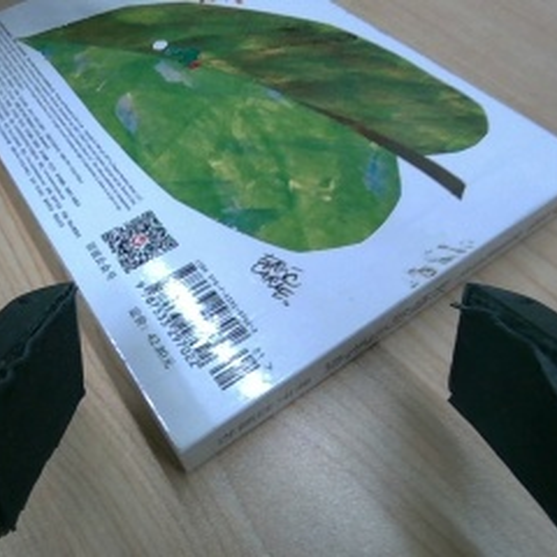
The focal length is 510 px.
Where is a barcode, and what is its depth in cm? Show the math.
Pixel: (198, 316)
Edge pixels: (177, 344), (234, 304)
Apparent size = √((234 - 177)² + (344 - 304)²) = 70 px
Physical size ≈ 1.5 cm
Depth = focal length × physical size / apparent size = 510 × 1.5 / 70 = 10.9 cm
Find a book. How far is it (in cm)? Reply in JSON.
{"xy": [275, 179], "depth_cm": 13.2}
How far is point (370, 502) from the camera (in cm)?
10.4
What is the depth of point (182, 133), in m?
0.144
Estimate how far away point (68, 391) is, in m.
0.085
